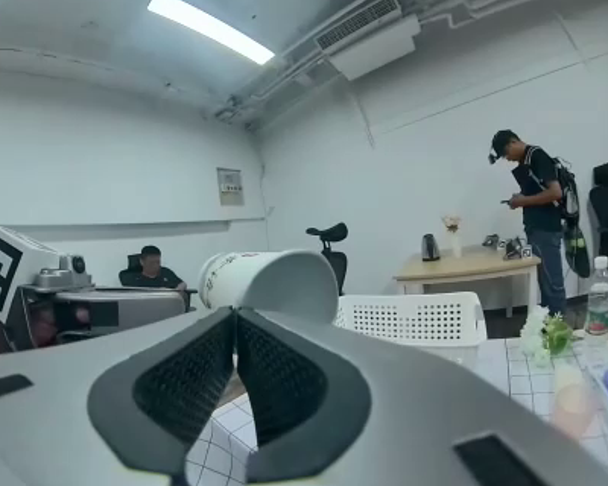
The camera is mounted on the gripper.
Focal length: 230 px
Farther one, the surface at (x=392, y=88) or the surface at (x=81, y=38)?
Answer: The surface at (x=392, y=88), it's more distant.
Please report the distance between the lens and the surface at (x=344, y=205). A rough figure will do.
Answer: About 10 feet from the camera.
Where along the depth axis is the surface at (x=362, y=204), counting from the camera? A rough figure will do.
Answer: The surface at (x=362, y=204) sits about 9 feet away.
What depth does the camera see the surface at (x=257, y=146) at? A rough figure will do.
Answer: I'd say 12 feet.
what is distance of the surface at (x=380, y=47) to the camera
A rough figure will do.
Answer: It's 6 feet away.
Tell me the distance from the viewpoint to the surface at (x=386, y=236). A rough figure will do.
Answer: Roughly 9 feet from the viewpoint.
